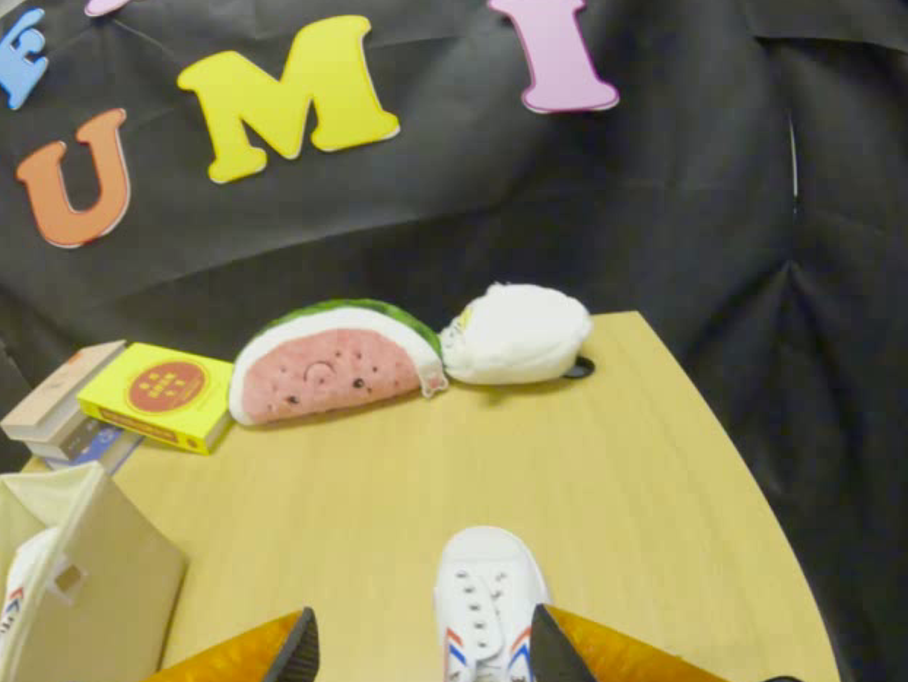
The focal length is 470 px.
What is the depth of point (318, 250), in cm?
78.0
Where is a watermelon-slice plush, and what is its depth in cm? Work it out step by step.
Pixel: (343, 354)
Endpoints: (234, 372), (437, 339)
Apparent size = √((437 − 234)² + (372 − 339)²) = 206 px
True size ≈ 27.5 cm
Depth = focal length × true size ÷ apparent size = 470 × 27.5 ÷ 206 = 62.7 cm
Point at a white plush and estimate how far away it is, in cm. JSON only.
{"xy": [513, 339], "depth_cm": 54.2}
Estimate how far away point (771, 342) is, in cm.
77.7
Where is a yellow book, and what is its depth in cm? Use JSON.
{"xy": [156, 390], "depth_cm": 63.6}
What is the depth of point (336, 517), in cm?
46.8
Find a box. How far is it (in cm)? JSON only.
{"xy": [45, 419], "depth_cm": 56.8}
